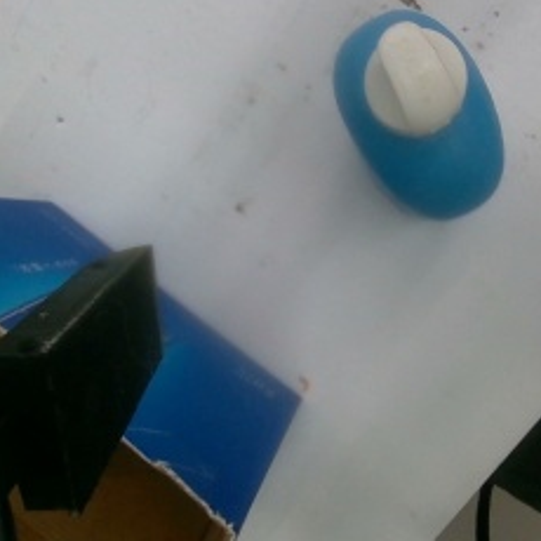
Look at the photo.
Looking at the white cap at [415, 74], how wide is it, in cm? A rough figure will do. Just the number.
3
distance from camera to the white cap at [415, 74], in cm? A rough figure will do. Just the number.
15
